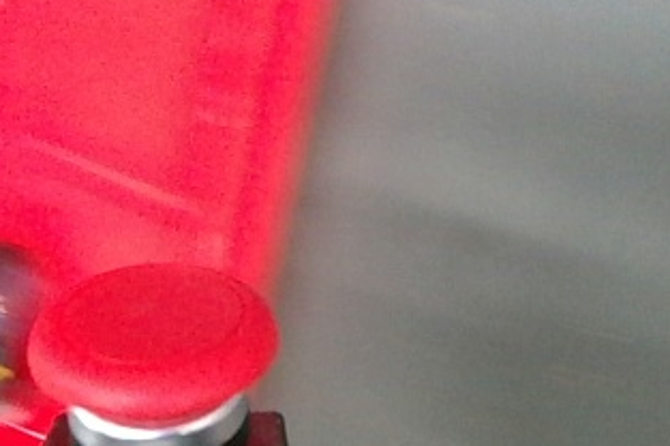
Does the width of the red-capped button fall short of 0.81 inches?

No.

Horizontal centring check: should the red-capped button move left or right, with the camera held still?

right

